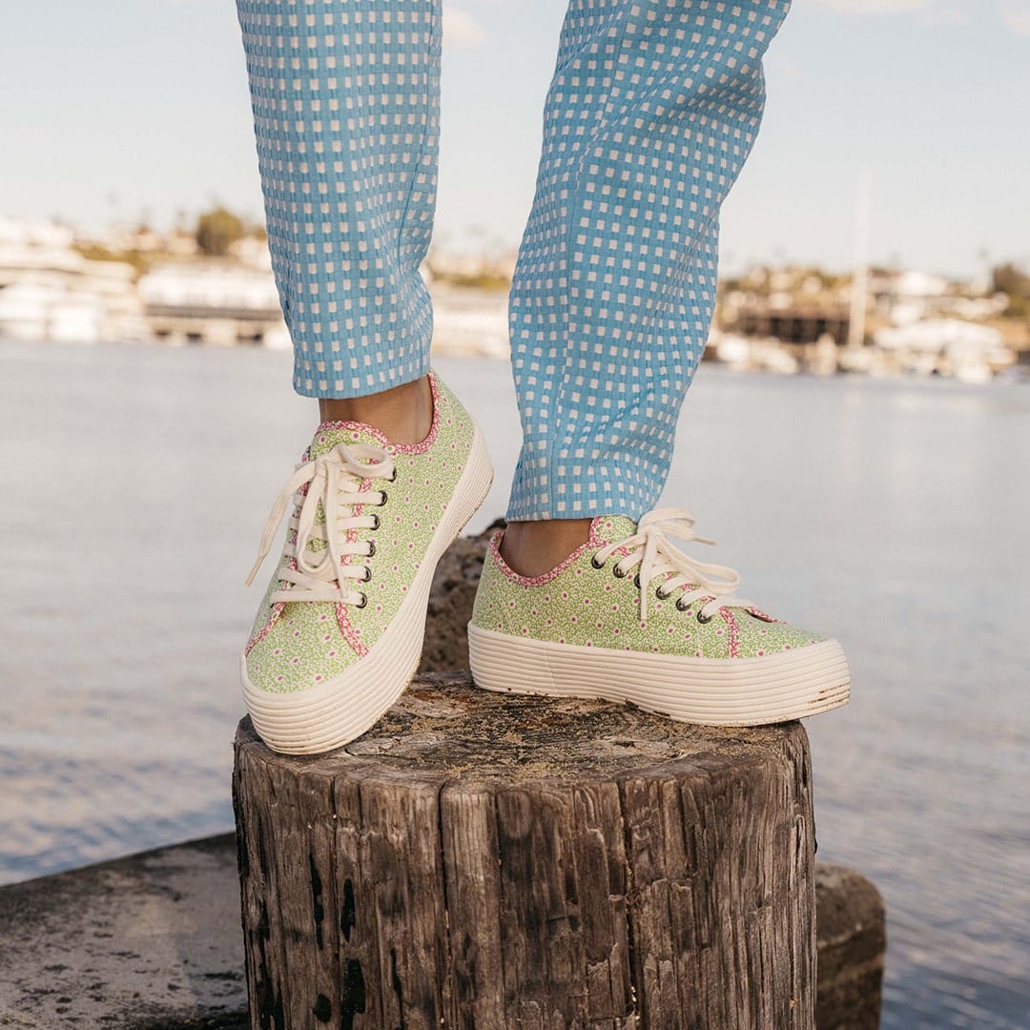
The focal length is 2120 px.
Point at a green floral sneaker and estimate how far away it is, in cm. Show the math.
Position in the image: (356, 574)
Edges: (278, 750), (439, 382)
Apparent size = sqrt((439 - 278)**2 + (750 - 382)**2) = 402 px
Physical size ~ 26.6 cm
Distance from the camera = focal length * physical size / apparent size = 2120 * 26.6 / 402 = 140.3 cm
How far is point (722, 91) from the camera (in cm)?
144.3
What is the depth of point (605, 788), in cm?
128.2
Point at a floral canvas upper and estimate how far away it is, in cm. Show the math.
Position in the image: (629, 602)
Edges: (481, 583), (821, 639)
Apparent size = sqrt((821 - 481)**2 + (639 - 583)**2) = 345 px
Physical size ~ 23.9 cm
Distance from the camera = focal length * physical size / apparent size = 2120 * 23.9 / 345 = 146.9 cm
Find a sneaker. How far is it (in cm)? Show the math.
Position in the image: (648, 632)
Edges: (478, 599), (846, 672)
Apparent size = sqrt((846 - 478)**2 + (672 - 599)**2) = 375 px
Physical size ~ 26.0 cm
Distance from the camera = focal length * physical size / apparent size = 2120 * 26.0 / 375 = 147.0 cm
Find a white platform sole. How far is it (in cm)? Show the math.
Position in the image: (667, 679)
Edges: (472, 664), (849, 691)
Apparent size = sqrt((849 - 472)**2 + (691 - 664)**2) = 378 px
Physical size ~ 25.8 cm
Distance from the camera = focal length * physical size / apparent size = 2120 * 25.8 / 378 = 144.7 cm
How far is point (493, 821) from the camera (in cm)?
127.4
